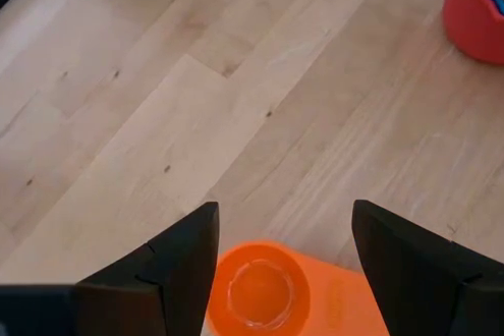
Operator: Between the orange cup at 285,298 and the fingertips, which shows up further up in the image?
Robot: the fingertips
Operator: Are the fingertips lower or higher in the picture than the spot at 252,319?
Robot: higher
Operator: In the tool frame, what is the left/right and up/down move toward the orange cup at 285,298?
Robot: right: 0.6cm and down: 8.4cm
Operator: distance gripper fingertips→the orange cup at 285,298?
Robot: 10.2cm
